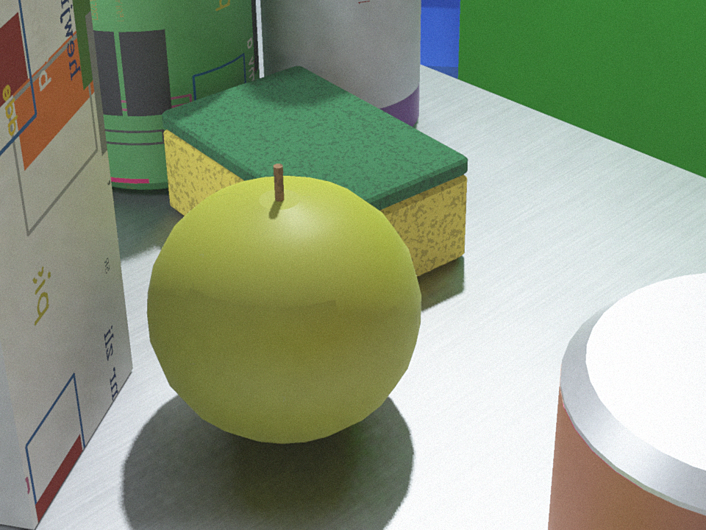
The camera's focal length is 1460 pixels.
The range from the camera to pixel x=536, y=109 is one hundred six centimetres.
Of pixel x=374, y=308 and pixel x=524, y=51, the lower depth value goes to pixel x=374, y=308.
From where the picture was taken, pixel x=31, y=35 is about thirty-five centimetres away.
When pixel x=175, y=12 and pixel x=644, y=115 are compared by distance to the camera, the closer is pixel x=175, y=12.
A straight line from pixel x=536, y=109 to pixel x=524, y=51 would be four centimetres long.
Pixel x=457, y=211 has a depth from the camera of forty-eight centimetres.
